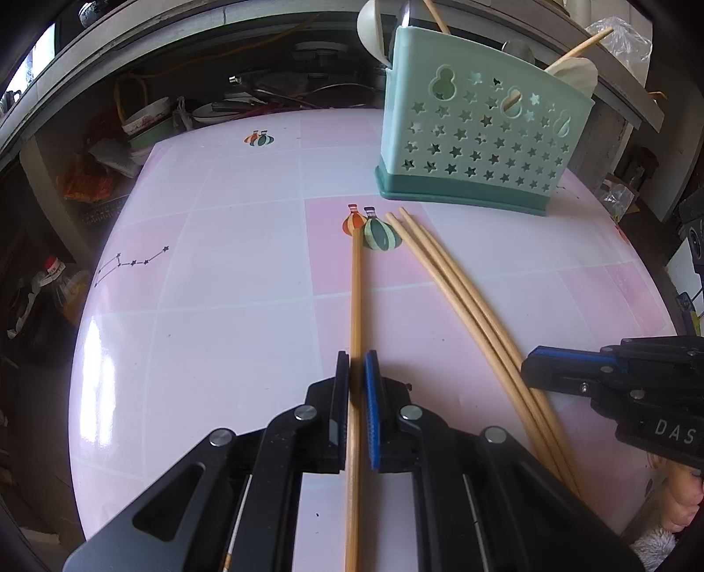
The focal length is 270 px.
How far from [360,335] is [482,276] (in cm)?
9.5

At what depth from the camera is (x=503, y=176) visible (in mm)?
195

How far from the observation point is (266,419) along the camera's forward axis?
0.367 ft

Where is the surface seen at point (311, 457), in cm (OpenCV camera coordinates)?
(-1.1, 4.5, 6.5)

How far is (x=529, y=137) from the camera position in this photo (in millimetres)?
160

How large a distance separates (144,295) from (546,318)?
0.902 ft

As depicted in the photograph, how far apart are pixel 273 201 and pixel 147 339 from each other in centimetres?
14.2

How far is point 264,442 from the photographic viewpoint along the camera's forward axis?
6.4 centimetres

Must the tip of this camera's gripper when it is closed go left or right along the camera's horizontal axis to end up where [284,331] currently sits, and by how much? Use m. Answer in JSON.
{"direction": "left", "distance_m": 0.036}

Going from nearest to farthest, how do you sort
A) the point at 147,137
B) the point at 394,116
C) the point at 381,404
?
the point at 381,404 → the point at 394,116 → the point at 147,137

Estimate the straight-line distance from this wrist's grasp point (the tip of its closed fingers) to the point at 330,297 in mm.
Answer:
43

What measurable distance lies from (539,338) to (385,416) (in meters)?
0.13

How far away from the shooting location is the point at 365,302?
15.3 centimetres

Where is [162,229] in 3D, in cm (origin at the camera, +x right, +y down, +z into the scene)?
(-15.9, -5.6, 18.0)

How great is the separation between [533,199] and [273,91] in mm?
429

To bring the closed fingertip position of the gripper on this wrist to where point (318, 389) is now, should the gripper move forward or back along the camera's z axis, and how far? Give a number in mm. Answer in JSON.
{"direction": "back", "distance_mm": 35}

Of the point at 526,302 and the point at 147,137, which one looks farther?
the point at 147,137

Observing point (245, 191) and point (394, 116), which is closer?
point (394, 116)

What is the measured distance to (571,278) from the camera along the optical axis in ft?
0.58

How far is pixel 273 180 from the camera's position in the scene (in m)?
0.22

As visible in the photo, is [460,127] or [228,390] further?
[460,127]

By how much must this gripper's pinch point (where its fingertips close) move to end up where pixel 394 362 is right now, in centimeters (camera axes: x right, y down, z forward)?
(2.2, -0.2, 0.2)

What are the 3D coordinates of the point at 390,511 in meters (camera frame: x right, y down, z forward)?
(0.017, 0.093, 0.089)

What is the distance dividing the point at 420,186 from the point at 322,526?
0.23 meters

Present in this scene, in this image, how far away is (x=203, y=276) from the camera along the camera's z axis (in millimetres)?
156

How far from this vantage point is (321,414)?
80 mm

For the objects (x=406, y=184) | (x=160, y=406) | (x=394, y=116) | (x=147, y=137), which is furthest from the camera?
(x=147, y=137)
